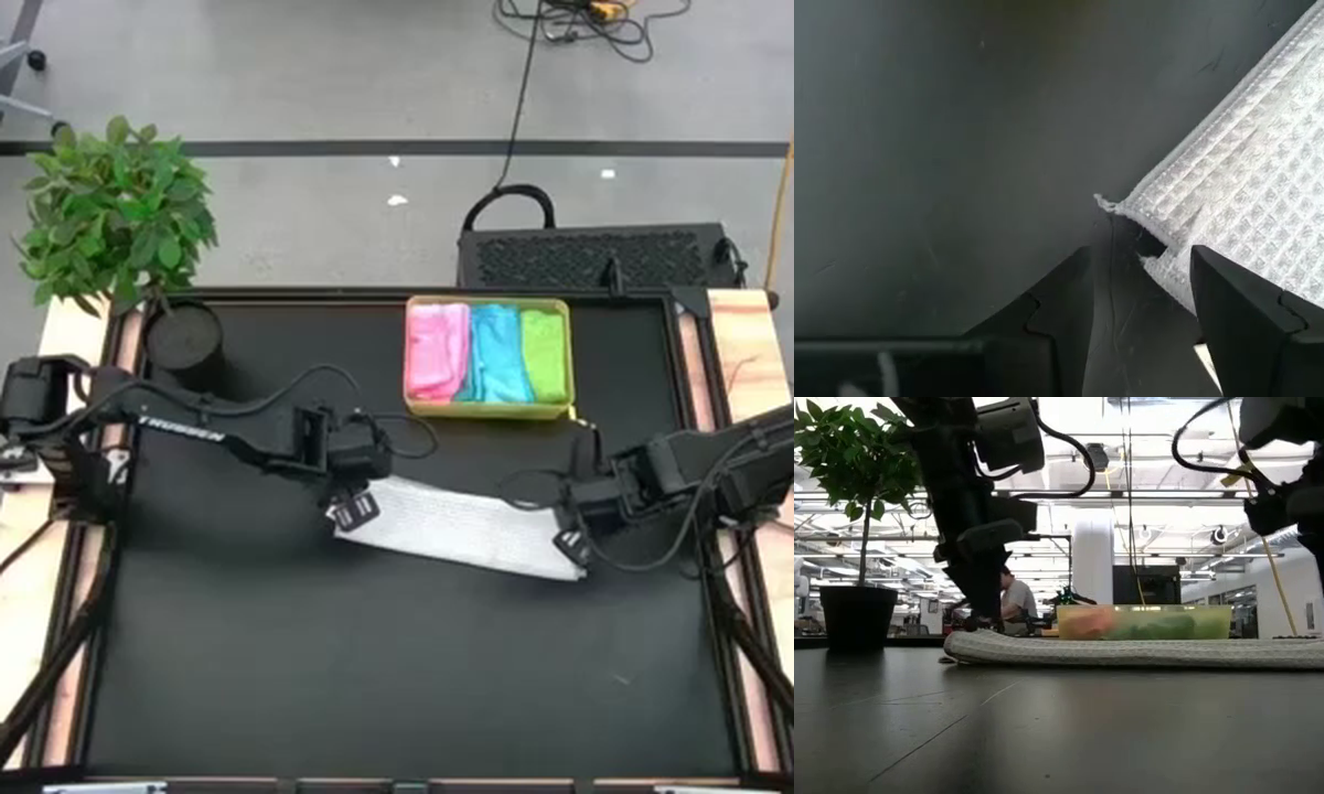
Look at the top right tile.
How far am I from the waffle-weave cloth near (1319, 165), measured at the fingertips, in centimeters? 8.0 centimeters
